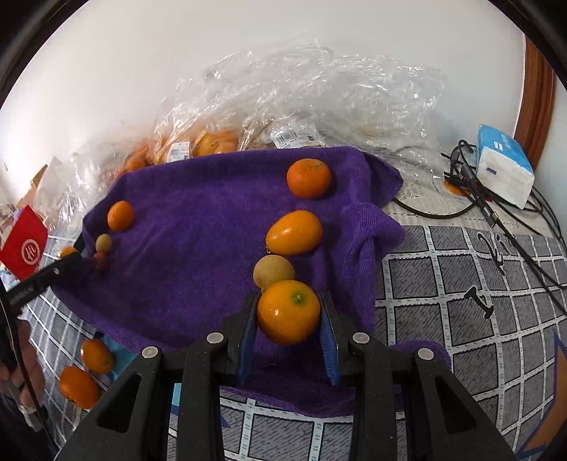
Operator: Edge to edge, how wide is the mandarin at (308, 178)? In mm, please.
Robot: 42
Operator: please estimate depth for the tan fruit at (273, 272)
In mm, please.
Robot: 134
